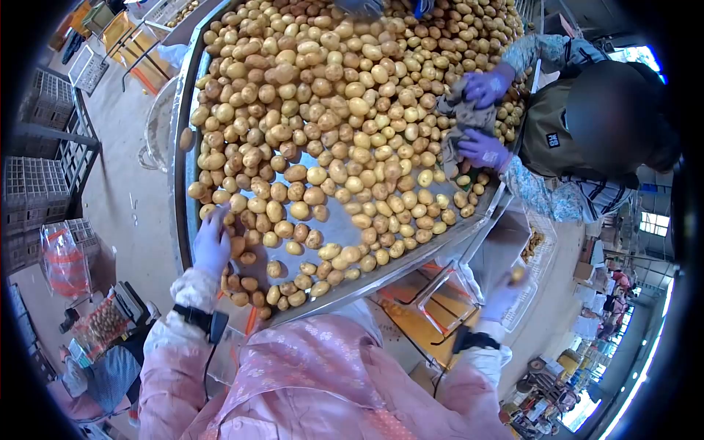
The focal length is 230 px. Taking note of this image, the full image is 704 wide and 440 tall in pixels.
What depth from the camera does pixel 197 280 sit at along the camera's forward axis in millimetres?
331

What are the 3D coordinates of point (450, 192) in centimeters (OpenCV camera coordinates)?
(29.9, -6.9, 58.9)

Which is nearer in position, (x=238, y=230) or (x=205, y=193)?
(x=205, y=193)

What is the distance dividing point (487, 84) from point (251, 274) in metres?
0.757

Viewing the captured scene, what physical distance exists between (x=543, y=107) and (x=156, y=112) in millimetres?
1200

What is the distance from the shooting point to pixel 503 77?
0.367 meters

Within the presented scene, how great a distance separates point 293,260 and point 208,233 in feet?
0.812

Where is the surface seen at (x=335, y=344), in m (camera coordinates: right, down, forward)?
(-0.016, 0.206, 0.321)

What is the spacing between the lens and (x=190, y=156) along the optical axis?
0.439 metres

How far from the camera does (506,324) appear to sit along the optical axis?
104.6cm

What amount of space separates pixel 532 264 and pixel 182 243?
1.805 metres

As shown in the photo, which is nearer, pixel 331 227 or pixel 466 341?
pixel 466 341

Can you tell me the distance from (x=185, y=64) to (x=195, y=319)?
1.907ft

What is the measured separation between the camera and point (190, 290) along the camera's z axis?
1.051ft

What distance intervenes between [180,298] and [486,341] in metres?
0.615

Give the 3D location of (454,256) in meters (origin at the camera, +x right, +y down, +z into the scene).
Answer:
(0.393, 0.143, 0.738)

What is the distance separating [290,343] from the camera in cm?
34.7

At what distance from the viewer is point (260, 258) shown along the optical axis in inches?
21.52

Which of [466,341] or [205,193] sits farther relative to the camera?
[205,193]

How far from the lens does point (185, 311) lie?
0.971ft

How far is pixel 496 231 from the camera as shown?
0.984 metres
